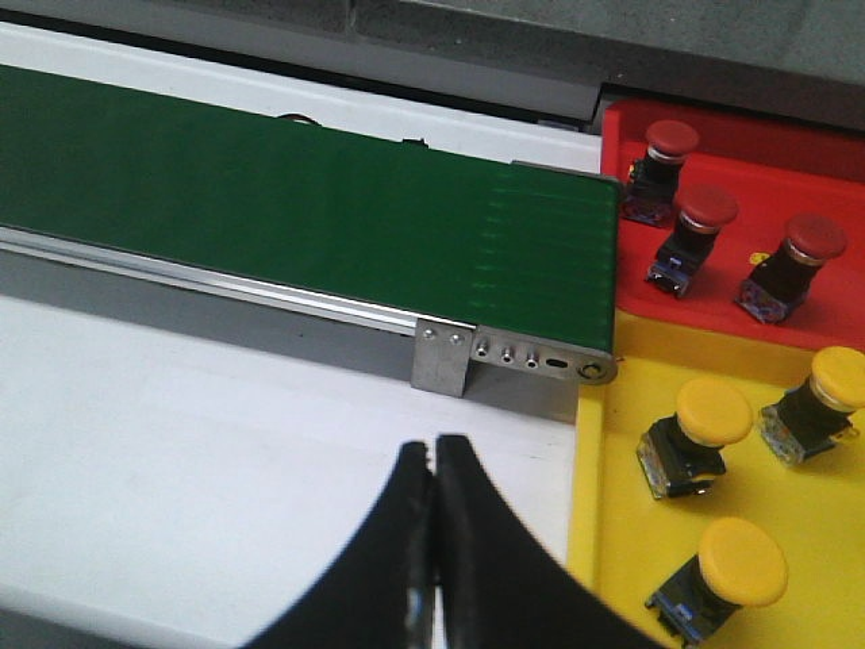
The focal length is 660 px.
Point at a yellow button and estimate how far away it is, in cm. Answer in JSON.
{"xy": [744, 564], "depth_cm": 28.7}
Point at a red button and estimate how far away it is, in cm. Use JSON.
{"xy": [815, 235], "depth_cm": 42.0}
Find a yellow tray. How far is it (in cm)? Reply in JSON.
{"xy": [631, 537], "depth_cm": 36.8}
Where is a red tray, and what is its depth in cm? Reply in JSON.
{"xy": [781, 169], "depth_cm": 58.9}
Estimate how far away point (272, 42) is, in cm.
62.1
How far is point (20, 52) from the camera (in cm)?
63.2
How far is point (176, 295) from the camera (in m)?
0.460
